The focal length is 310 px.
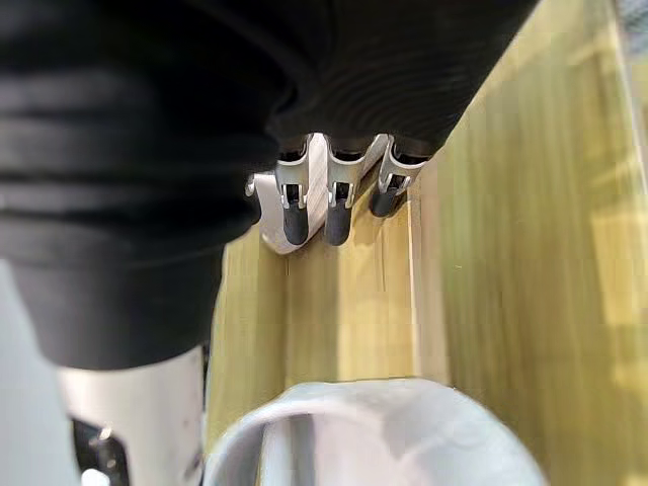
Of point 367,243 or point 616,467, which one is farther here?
point 367,243

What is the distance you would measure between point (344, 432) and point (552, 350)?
0.341 ft

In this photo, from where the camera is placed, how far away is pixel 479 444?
9.8 cm

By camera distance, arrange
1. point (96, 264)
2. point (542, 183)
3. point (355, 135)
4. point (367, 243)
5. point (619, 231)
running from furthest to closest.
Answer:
point (367, 243) → point (542, 183) → point (619, 231) → point (355, 135) → point (96, 264)

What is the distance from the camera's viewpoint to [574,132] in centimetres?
14.6

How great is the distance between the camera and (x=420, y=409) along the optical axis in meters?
0.11

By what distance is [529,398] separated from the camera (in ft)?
0.47

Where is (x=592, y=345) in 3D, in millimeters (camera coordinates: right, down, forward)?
(119, 39, 129)

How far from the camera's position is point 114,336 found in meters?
0.05

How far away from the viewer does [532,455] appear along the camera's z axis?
13.5 cm

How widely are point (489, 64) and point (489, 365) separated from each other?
14.0cm

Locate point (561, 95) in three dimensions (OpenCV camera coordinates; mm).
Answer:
(123, -80, 150)

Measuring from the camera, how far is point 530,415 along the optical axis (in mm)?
142

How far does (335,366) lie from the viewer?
0.21 meters

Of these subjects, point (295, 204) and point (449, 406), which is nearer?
point (449, 406)

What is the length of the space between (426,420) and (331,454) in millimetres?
76

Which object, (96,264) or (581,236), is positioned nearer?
(96,264)

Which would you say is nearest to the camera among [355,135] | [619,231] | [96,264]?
[96,264]

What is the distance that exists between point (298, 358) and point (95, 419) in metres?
0.21

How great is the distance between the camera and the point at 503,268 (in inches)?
6.30

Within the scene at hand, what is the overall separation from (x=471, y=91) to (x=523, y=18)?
0.02m

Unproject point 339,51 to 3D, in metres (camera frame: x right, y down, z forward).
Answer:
(0.004, -0.034, 0.051)
